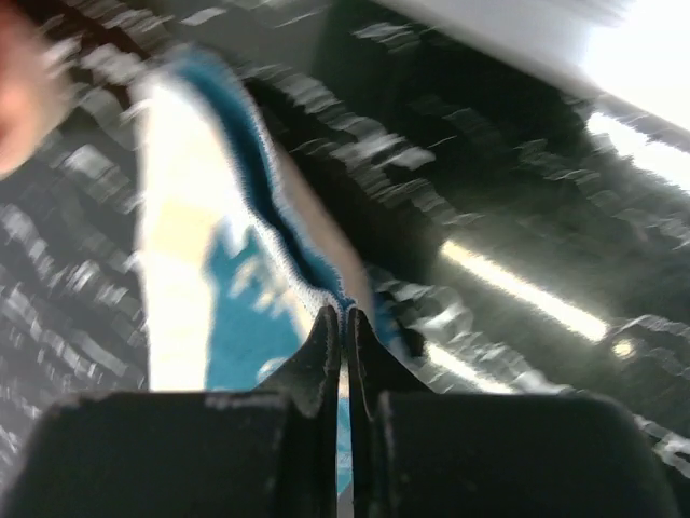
The estimated depth of the spot at pixel (484, 131) from the camera is 161 mm.
Relative to the camera, the spot at pixel (77, 366) sits at a depth of 415 mm.
Seen from the camera, of the spot at pixel (189, 110) and the spot at pixel (280, 381) the further one is the spot at pixel (189, 110).
Comparing the spot at pixel (410, 242) with the spot at pixel (230, 373), the nearer to the camera is the spot at pixel (410, 242).
Going straight from the spot at pixel (410, 242) to the spot at pixel (189, 110) covers 125 mm.
The depth at the spot at pixel (540, 190) is 162 mm.
